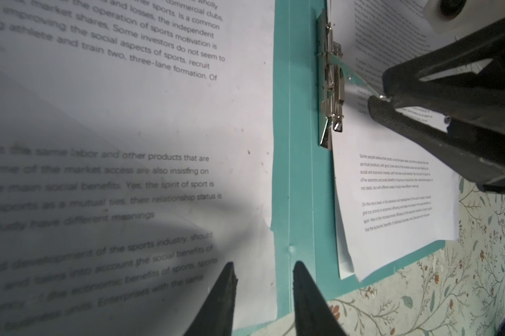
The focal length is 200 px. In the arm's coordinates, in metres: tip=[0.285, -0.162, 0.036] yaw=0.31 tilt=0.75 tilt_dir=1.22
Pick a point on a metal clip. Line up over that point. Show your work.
Metal clip: at (332, 86)
Going straight down, the gripper lands at: (243, 260)
Error right in the picture: about 0.068 m
Error up in the picture: about 0.110 m
Picture right, in the arm's axes = (cos(yaw), sin(yaw)) = (cos(0.31), sin(0.31)) = (0.952, 0.305)
Picture up, in the arm's axes = (-sin(yaw), cos(yaw)) = (-0.305, 0.952)
Move = error right * picture right + error up * picture up = 0.068 * (0.952, 0.305) + 0.110 * (-0.305, 0.952) = (0.031, 0.125) m
Goal = tip + move = (0.285, -0.162) + (0.031, 0.125) = (0.316, -0.037) m
Length of the move = sqrt(0.031^2 + 0.125^2) = 0.129 m
Already lined up (within 0.02 m)? 0.129 >= 0.02, so no
